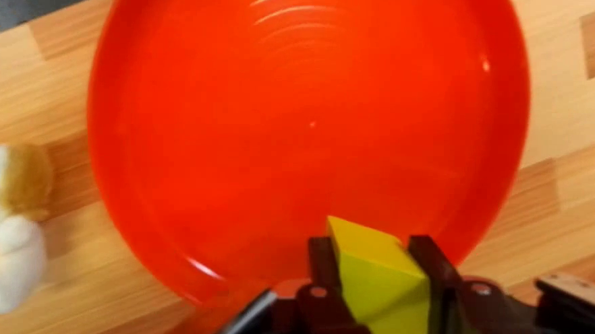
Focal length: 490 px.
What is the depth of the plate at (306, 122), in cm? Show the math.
True size ~ 18.4 cm
Opposite edges: (88, 138), (525, 138)
Apparent size = 525 - 88 = 437 px
Distance = focal length * true size / apparent size = 490 * 18.4 / 437 = 20.6 cm
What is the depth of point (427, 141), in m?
0.227
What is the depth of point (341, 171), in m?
0.227
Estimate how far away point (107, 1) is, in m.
0.195
